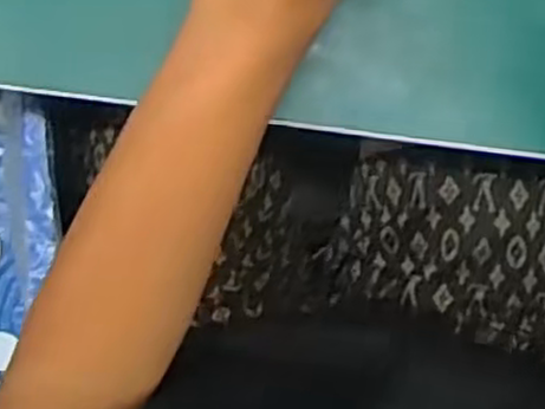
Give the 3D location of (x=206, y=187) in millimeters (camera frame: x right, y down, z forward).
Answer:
(-29, -8, 389)

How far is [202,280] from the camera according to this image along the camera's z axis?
1.365 feet

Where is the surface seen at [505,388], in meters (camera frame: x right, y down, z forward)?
(0.116, 0.092, 0.462)

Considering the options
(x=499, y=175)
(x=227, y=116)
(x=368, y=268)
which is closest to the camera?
(x=227, y=116)

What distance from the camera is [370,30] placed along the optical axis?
1.356ft

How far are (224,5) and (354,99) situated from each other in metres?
0.09

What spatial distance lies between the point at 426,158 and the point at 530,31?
0.510ft

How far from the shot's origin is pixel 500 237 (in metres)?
0.56

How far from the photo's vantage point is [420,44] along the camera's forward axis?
41.6 cm

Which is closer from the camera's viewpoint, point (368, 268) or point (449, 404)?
point (449, 404)

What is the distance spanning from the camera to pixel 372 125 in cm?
42.4

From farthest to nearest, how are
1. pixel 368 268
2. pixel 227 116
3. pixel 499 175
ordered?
pixel 368 268 > pixel 499 175 > pixel 227 116

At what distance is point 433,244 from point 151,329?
8.99 inches

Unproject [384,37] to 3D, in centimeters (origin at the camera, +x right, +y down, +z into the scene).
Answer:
(5.2, -7.8, 41.4)

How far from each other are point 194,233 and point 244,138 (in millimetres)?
48

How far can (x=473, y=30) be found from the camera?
0.42m

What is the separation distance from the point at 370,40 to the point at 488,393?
0.608 ft

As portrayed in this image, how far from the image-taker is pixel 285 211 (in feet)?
2.18

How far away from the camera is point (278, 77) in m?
0.39

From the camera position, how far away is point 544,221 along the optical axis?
0.56 m

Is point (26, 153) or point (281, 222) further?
point (281, 222)

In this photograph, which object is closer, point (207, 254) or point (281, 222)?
point (207, 254)

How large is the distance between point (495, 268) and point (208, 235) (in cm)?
22.7
